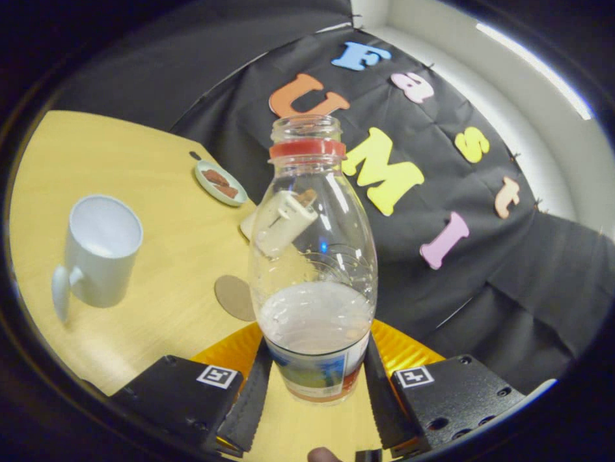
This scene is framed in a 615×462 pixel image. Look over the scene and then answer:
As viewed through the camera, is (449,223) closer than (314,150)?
No

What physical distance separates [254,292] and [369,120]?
0.952 meters

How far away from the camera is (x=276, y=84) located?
773 millimetres

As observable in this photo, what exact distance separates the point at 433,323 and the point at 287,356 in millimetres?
1077

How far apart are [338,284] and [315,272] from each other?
0.011 metres

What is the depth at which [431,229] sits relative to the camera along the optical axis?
0.808 metres

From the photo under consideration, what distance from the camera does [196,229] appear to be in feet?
1.372

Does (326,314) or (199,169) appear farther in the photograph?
(199,169)

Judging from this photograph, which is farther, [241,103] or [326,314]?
[241,103]

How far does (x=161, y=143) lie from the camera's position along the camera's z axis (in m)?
0.555

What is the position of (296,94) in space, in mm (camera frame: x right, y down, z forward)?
(-58, -710, 780)

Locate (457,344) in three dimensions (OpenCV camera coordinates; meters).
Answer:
(0.687, 0.596, 0.663)

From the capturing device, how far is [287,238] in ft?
0.282

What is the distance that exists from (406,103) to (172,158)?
1.031 meters

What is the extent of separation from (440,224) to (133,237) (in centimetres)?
99.5

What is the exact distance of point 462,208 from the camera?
80.6 cm

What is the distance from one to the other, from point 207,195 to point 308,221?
1.895ft

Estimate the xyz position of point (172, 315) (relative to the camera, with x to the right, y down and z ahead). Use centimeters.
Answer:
(-18.4, 12.6, 22.3)

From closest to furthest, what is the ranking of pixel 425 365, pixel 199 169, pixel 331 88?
pixel 425 365, pixel 199 169, pixel 331 88

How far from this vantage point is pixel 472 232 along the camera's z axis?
80.2 centimetres

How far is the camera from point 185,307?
0.824 feet

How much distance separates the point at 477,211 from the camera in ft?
2.637

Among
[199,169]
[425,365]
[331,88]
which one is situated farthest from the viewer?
[331,88]
